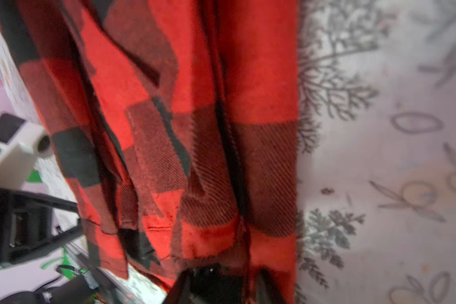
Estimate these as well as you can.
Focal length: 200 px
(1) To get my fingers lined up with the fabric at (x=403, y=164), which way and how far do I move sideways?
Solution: right: 4.8 centimeters
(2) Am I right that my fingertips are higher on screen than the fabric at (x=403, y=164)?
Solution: no
